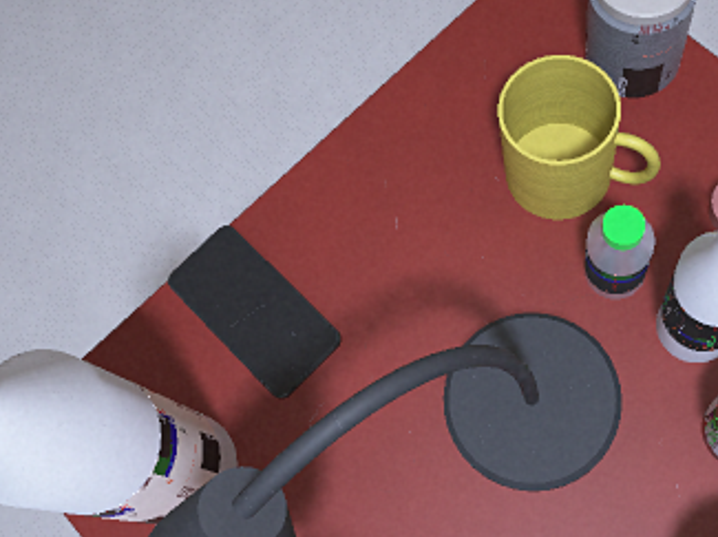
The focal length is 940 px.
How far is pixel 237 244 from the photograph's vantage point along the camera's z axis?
2.677 feet

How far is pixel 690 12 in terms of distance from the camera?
2.271 ft

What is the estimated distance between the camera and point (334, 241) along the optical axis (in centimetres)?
80.8

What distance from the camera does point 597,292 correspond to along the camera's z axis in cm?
74.7

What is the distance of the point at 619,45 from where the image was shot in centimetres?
71.8

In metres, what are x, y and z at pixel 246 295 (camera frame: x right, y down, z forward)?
(-0.092, 0.022, 0.800)

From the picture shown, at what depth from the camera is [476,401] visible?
2.381 ft

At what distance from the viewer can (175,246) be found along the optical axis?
1.539 meters

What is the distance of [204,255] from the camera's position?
0.819 meters

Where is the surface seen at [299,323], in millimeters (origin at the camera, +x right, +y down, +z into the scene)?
(-48, 45, 783)
